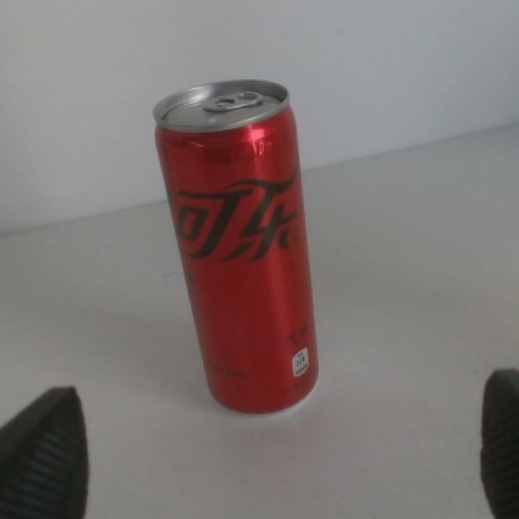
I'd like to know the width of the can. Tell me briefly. Close to 0.054 m.
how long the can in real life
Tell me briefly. around 0.151 m
